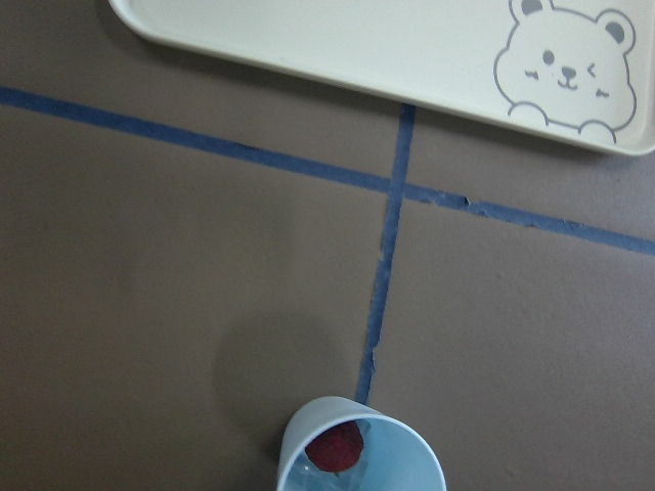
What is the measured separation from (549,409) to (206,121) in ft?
0.941

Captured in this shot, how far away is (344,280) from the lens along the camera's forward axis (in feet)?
0.967

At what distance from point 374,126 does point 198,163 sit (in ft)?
0.369

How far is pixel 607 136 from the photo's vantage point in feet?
1.101

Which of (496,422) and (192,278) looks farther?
(496,422)

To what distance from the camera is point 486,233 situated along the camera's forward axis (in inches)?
12.38

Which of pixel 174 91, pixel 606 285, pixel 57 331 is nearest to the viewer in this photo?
pixel 57 331

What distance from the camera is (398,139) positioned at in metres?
0.308

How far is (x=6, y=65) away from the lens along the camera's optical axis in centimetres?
26.8

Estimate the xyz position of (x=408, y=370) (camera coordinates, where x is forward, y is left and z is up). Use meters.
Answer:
(0.298, -0.051, -0.077)

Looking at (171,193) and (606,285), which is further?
(606,285)

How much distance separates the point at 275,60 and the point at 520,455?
0.294 meters

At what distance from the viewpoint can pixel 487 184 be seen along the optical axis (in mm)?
317

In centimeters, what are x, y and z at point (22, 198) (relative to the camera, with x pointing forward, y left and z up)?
(26.5, 17.1, 2.8)

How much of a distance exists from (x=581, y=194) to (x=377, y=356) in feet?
0.598

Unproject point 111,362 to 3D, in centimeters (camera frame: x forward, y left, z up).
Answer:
(26.7, 12.2, -6.4)

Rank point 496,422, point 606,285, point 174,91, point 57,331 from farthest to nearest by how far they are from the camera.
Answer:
point 606,285
point 496,422
point 174,91
point 57,331

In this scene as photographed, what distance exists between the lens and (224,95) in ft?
0.949

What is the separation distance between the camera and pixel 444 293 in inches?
12.06

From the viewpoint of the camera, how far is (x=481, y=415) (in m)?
0.305

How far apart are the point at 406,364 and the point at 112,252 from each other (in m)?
0.188

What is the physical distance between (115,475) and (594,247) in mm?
334

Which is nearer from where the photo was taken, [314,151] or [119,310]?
[119,310]
